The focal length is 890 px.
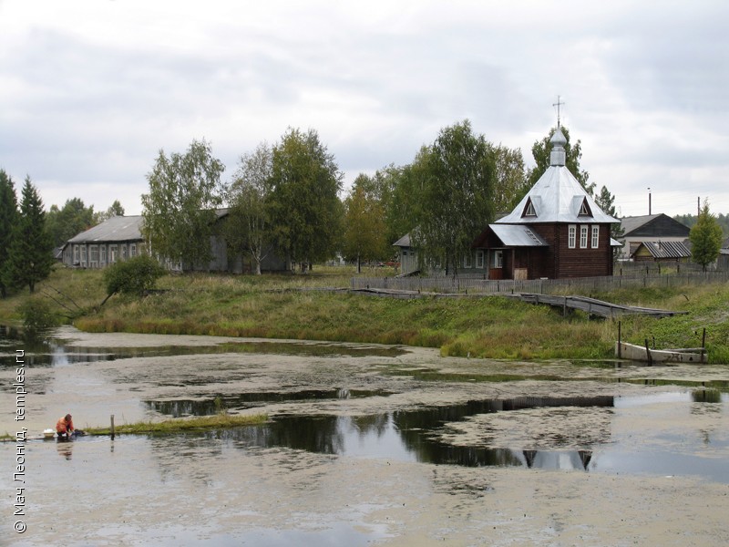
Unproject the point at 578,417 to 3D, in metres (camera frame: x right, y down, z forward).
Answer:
(5.78, 3.89, 24.14)

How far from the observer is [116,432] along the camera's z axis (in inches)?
903

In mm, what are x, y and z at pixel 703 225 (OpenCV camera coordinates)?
(24200, -3420, 63750)

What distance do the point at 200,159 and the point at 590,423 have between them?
51019 millimetres

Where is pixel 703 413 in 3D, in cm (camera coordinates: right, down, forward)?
(918, 378, 2411)

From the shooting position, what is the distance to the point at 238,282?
62156mm

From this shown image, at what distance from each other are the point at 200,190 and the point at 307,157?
8.68 metres

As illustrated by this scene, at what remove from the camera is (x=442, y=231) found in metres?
56.8

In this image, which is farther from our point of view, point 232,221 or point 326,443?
point 232,221

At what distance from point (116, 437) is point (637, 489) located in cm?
1277

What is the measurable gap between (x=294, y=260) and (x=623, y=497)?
174ft

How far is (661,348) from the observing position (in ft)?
114

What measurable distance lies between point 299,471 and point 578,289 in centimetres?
3032

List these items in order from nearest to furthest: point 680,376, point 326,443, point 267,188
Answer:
point 326,443
point 680,376
point 267,188

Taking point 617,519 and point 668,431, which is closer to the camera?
point 617,519

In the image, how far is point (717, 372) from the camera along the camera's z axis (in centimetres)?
3084

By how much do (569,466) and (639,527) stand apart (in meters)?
4.15

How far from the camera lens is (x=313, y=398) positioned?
2797cm

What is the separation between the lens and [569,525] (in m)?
15.2

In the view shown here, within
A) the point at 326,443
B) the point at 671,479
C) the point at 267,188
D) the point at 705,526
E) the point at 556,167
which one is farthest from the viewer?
the point at 267,188

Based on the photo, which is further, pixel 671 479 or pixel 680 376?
pixel 680 376

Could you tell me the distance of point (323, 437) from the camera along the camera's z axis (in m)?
22.4

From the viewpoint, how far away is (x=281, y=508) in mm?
16391
